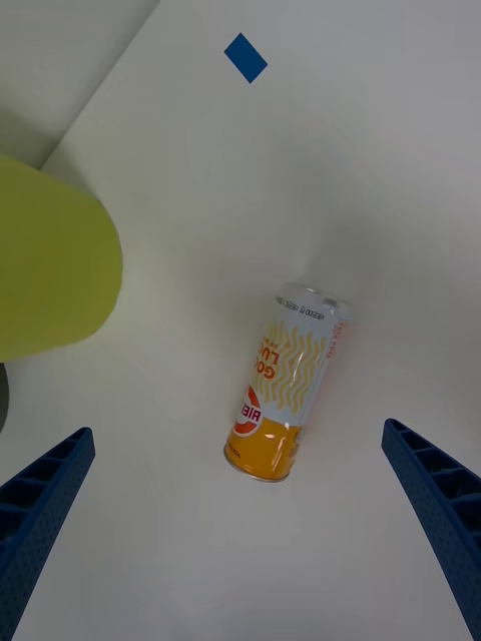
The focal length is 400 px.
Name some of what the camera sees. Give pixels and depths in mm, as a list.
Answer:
- can (287,396): 257 mm

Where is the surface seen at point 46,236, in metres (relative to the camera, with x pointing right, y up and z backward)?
(-0.134, 0.061, -0.276)

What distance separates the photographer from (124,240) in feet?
1.19

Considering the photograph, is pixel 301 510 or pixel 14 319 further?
pixel 301 510

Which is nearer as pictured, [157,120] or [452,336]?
[452,336]

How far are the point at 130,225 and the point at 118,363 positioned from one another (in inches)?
5.06

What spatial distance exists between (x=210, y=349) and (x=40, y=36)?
0.28 meters

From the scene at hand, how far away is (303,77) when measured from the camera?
292mm

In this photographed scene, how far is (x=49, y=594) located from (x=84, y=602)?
51mm

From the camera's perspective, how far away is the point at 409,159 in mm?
266

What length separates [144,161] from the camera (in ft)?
1.15

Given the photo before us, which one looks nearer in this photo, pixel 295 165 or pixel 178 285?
pixel 295 165

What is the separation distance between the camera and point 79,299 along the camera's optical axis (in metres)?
0.32

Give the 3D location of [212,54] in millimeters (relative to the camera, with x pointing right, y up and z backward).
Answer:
(-19, 221, -320)

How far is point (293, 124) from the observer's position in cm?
29.7

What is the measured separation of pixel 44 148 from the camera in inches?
15.22

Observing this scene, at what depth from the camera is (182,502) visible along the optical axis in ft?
1.15

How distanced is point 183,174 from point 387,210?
170 millimetres
